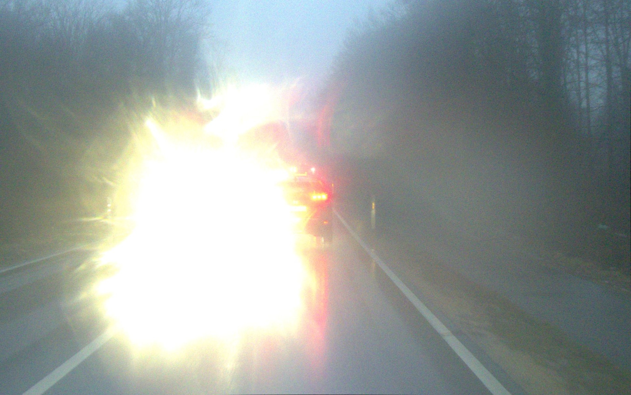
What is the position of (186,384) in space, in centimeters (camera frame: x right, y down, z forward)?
(-96, 143, 851)

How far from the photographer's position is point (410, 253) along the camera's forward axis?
24197 mm

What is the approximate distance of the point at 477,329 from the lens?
1234 centimetres

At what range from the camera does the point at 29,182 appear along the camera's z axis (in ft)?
139

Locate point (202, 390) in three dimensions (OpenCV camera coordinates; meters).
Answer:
(-0.78, 1.36, 7.88)

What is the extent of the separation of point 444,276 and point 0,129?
28.8 meters

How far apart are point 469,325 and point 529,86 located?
26169 mm

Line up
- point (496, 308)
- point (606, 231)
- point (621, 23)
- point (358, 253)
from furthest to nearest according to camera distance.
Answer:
point (606, 231) > point (621, 23) > point (358, 253) > point (496, 308)

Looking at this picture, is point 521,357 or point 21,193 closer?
point 521,357

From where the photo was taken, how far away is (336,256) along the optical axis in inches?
985

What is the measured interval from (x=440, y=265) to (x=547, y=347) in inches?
407

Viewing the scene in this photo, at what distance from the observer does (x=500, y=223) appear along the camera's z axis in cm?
4223

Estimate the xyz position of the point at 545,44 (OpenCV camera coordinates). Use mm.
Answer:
(7619, -4859, 37036)

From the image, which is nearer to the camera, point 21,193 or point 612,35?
point 612,35

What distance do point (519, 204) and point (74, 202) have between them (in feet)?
69.7

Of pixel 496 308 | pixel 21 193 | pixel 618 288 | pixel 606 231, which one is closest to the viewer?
pixel 496 308

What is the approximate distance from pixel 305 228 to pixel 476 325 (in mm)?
12779

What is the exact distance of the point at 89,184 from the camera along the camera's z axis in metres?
53.7

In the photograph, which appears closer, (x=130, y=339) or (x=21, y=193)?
(x=130, y=339)

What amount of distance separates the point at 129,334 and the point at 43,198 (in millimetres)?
34506

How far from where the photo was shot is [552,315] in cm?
1329

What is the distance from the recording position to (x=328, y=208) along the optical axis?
2507 cm

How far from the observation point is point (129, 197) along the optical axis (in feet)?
115
